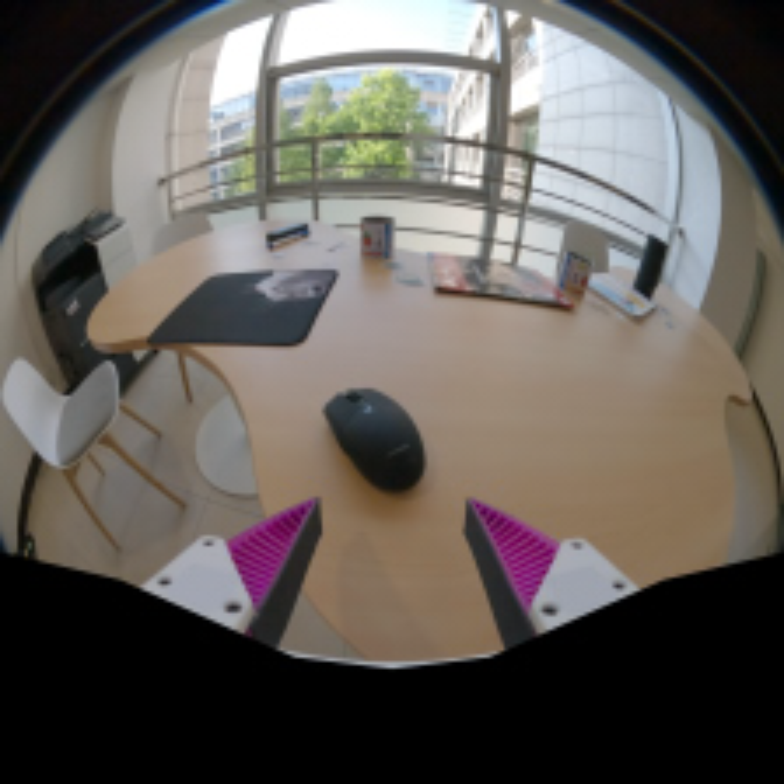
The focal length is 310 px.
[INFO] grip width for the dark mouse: 0.059m
